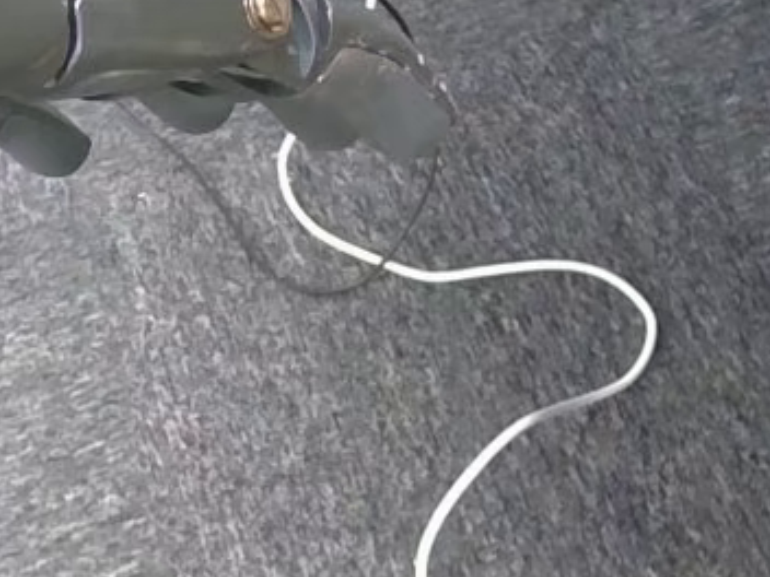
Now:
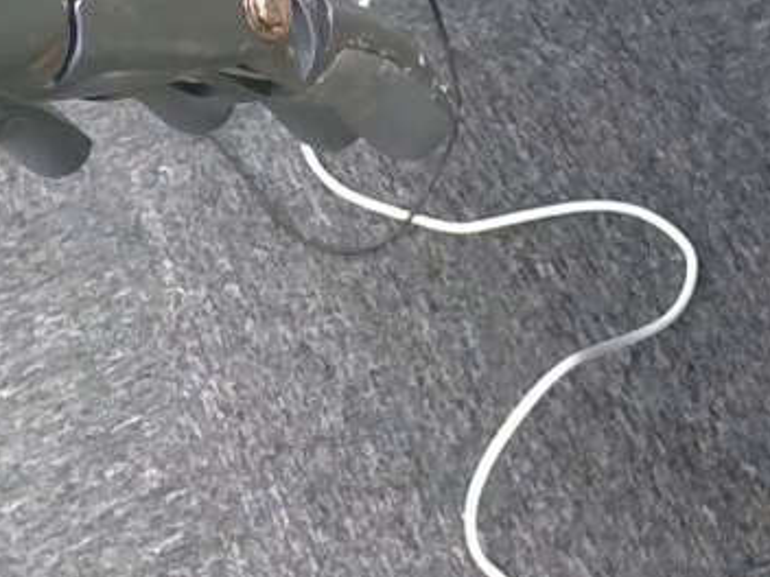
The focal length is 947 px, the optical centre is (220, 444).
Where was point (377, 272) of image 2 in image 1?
[346, 314]
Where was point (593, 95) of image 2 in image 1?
[568, 155]
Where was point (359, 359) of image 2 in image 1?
[323, 400]
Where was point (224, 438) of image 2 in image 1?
[185, 469]
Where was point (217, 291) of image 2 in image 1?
[188, 322]
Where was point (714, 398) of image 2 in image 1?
[664, 463]
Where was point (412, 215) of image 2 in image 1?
[384, 260]
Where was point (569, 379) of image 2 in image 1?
[527, 434]
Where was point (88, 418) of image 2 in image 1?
[52, 440]
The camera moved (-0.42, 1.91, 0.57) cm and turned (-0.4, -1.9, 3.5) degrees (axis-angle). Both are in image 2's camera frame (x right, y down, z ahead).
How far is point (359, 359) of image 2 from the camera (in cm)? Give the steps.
Match in image 1: (323, 400)
Lens distortion: small
With the camera's turn undone = (323, 400) rotated by (0.4, 1.9, -3.5) degrees = (352, 386)
Disparity in y = 386 - 359 = 27 px
Pixels from centre = 386 - 444 = -58 px
Depth = (focal length * move down - pixels from centre * move ahead) / disparity = (947 * 1.91 - (-58) * 0.57) / 27 = (1808.77 - (-33.06)) / 27 = 1841.83 / 27 = 68.2 cm
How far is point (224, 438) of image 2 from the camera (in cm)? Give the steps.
Match in image 1: (185, 469)
Lens distortion: small
With the camera's turn undone = (185, 469) rotated by (0.4, 1.9, -3.5) degrees = (218, 464)
Disparity in y = 464 - 438 = 26 px
Pixels from centre = 464 - 444 = 20 px
Depth = (focal length * move down - pixels from centre * move ahead) / disparity = (947 * 1.91 - 20 * 0.57) / 26 = (1808.77 - 11.4) / 26 = 1797.37 / 26 = 69.1 cm
